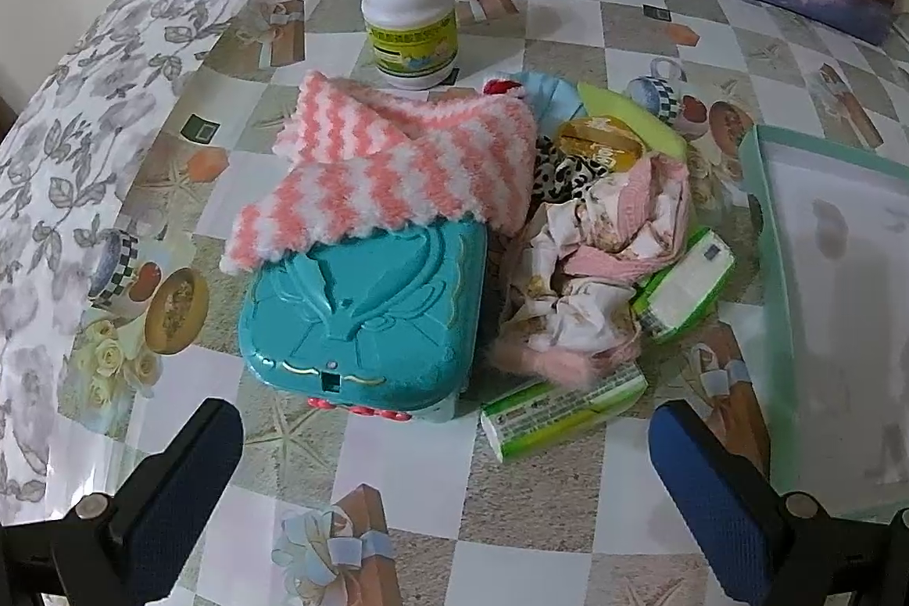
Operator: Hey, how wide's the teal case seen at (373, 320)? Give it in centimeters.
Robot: 5.7
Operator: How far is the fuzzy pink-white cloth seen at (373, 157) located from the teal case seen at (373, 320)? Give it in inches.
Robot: 2.6
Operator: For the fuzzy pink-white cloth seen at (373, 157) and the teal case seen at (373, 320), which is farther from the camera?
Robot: fuzzy pink-white cloth
